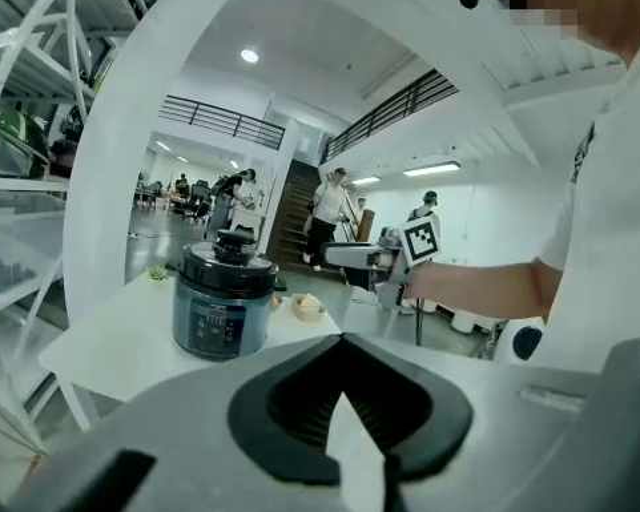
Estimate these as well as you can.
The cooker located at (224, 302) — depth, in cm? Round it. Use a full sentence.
The camera sees the cooker located at (224, 302) at a depth of 38 centimetres.
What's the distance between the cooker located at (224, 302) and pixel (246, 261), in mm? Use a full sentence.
In the real scene, the cooker located at (224, 302) and pixel (246, 261) are separated by 115 millimetres, point to point.
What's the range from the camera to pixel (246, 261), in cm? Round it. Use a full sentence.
Pixel (246, 261) lies at roughly 46 centimetres from the camera.
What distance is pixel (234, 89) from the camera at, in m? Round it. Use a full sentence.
From the viewpoint of this photo, pixel (234, 89) is 4.76 metres away.
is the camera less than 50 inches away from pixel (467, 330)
Nope
